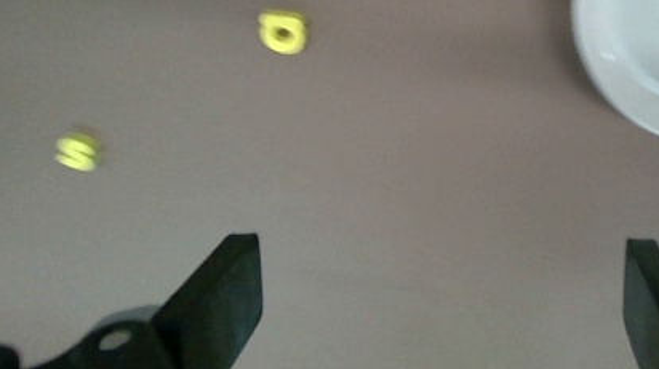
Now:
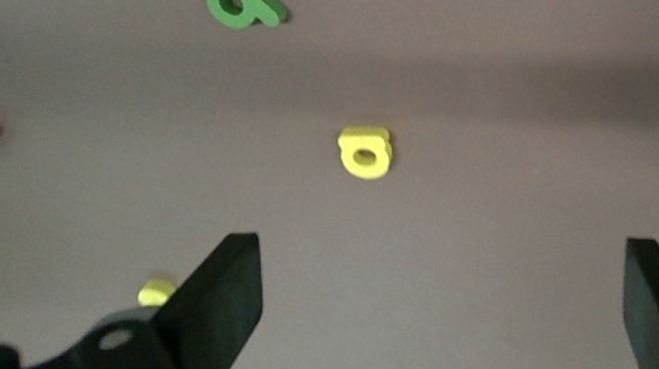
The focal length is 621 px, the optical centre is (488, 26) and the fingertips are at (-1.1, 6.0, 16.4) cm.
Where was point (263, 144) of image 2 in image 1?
[197, 17]
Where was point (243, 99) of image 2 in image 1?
out of view
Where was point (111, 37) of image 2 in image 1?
out of view
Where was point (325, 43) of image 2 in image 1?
out of view
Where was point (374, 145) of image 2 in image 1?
[292, 26]
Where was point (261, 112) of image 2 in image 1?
out of view
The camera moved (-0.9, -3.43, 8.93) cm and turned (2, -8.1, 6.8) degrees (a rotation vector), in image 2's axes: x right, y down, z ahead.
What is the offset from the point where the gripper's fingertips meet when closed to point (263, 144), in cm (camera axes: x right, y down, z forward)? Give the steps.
Match in image 1: (197, 17)
Lens distortion: small
Without the rotation = (197, 17) rotated by (-2, 8.1, -6.8) degrees = (300, 66)
Shift in y = 66 - 144 = -78 px
Pixels from centre = 66 - 26 = 40 px
Depth = (focal length · move down - pixels from centre · move ahead) / shift = (621 · (-3.43) - 40 · 8.93) / (-78) = (-2130.03 - 357.2) / (-78) = -2487.23 / (-78) = 31.9 cm
Right of the camera = (x - centre x) · depth / focal length = (263 - 488) · 31.9 / 621 = -11.6 cm
Down from the camera = (y - centre y) · depth / focal length = (144 - 26) · 31.9 / 621 = 6.1 cm
Offset = (right, down, depth) - fingertips = (-11.6, 6.1, 31.9) - (-1.1, 6.0, 16.4) = (-10.5, 0.1, 15.5) cm
Between the fingers? no
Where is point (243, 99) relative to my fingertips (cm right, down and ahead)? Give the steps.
Match in image 1: out of view, so can't triangulate
Depth by eye ≈ 30.7 cm
Right of the camera = (x - centre x) · depth / focal length = (243 - 488) · 30.7 / 621 = -12.1 cm
Down from the camera = (y - centre y) · depth / focal length = (99 - 26) · 30.7 / 621 = 3.6 cm
Offset = (right, down, depth) - fingertips = (-12.1, 3.6, 30.7) - (-1.1, 6.0, 16.4) = (-11.0, -2.4, 14.3) cm
Between the fingers? no
